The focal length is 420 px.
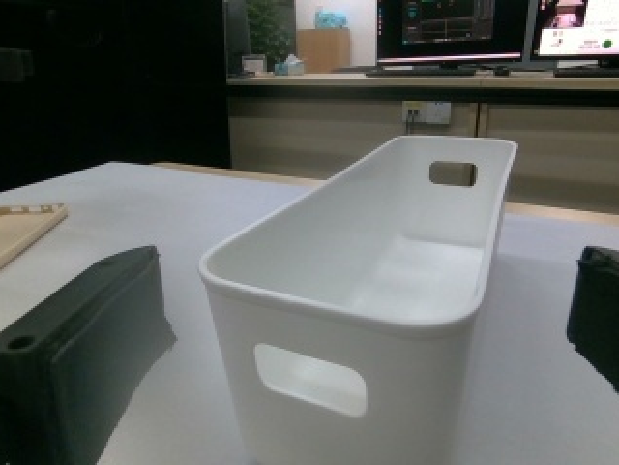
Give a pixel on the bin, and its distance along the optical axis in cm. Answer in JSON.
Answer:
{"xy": [372, 291], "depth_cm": 31.1}

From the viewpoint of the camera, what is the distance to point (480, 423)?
0.20 metres

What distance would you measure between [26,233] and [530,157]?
145.7 cm

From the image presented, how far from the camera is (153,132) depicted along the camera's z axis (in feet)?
5.53

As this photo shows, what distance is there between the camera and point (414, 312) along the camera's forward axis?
0.28m

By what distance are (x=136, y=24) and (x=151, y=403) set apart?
5.360 ft

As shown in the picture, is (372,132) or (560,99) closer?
(560,99)

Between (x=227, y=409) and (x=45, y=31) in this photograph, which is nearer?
(x=227, y=409)

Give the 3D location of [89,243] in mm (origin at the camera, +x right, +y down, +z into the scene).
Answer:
(-215, 10, 421)

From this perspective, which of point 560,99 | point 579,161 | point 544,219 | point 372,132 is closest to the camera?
point 544,219

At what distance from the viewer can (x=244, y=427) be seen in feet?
0.57

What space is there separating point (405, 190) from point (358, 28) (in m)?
3.94

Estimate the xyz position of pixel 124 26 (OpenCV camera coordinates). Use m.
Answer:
(-0.648, -0.725, 1.494)

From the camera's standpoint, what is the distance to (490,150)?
1.101ft

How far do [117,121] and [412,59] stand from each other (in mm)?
1251

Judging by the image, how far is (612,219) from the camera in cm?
46.2

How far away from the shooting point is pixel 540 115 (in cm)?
135.3

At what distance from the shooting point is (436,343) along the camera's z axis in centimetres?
11.4
